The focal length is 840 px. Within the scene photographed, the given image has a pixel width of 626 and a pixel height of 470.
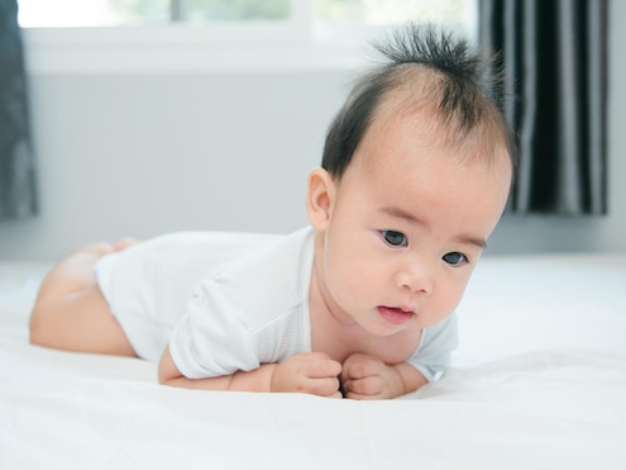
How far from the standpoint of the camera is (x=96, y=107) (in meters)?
2.59

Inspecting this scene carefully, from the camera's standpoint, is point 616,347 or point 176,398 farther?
point 616,347

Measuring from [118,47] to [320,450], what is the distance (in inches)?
81.9

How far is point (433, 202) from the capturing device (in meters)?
0.96

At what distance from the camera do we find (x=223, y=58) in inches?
102

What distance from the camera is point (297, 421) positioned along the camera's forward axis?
89 cm

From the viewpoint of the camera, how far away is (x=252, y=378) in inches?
43.4

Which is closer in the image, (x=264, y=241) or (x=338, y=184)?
(x=338, y=184)

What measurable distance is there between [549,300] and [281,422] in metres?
0.96

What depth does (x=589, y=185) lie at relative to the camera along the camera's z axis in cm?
247

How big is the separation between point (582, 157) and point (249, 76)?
103 cm

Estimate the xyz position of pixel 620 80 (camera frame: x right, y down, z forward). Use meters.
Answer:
(0.95, -0.48, 2.60)

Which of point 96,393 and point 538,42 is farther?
point 538,42

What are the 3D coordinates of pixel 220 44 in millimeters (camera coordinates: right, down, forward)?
(-292, -599, 2630)

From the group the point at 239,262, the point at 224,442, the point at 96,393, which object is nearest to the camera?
the point at 224,442

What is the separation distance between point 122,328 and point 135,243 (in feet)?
1.04

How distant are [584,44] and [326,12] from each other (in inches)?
35.2

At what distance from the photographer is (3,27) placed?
96.3 inches

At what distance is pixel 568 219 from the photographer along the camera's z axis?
2.63 meters

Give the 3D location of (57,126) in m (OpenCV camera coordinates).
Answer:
(-0.79, -0.34, 2.59)

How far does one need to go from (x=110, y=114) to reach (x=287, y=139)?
1.82ft

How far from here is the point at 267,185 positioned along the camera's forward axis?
262 cm

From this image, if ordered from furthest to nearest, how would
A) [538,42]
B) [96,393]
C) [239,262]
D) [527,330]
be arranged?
[538,42]
[527,330]
[239,262]
[96,393]
